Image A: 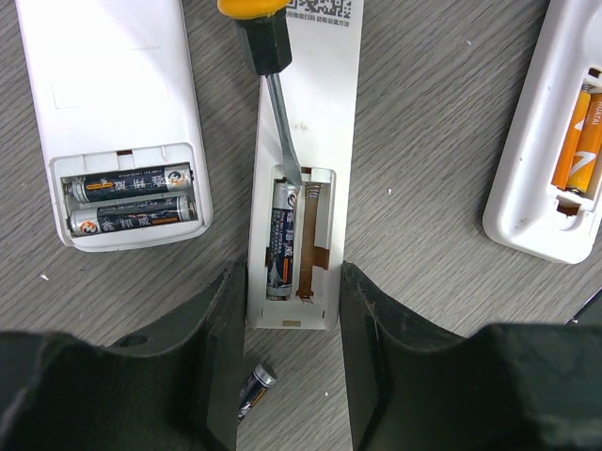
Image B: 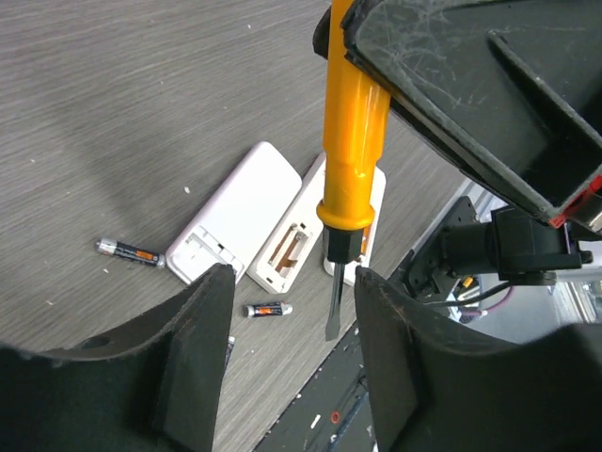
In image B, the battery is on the left.
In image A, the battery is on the left.
